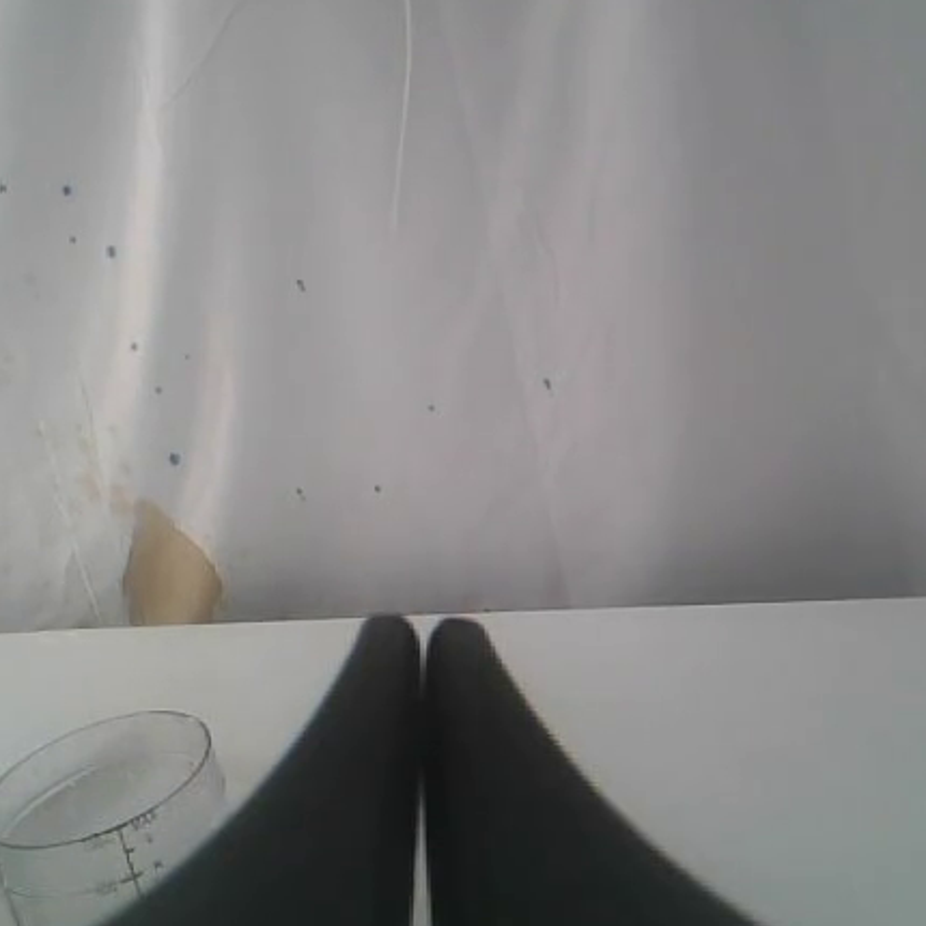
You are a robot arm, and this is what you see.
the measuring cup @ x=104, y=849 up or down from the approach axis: down
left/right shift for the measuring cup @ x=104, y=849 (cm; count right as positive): -12
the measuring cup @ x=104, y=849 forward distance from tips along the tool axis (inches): 9
